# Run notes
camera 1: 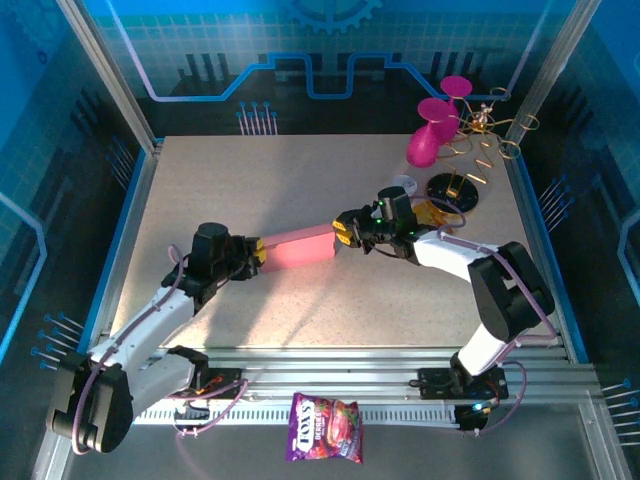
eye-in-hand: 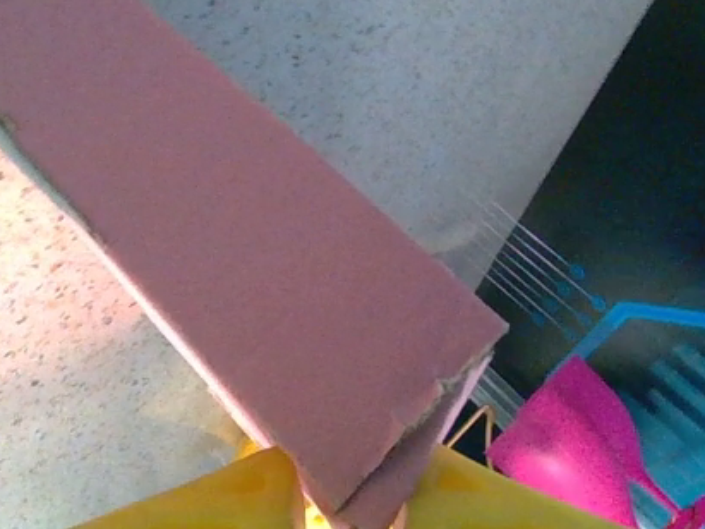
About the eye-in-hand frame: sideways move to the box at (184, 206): left 22 millimeters
